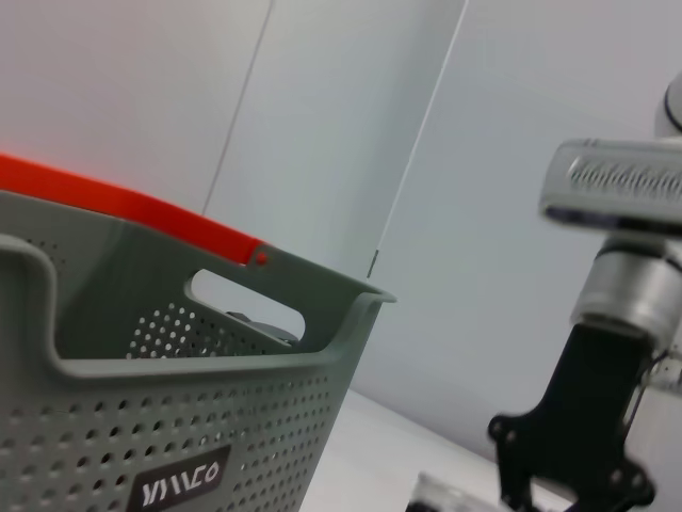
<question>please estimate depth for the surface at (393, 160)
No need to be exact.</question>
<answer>881 millimetres</answer>
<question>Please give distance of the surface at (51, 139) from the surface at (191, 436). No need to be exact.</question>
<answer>281 millimetres</answer>
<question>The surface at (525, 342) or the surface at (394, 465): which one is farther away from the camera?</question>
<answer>the surface at (525, 342)</answer>
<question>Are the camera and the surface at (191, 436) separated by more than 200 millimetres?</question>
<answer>yep</answer>
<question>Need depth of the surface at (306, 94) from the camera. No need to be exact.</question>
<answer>672 millimetres</answer>
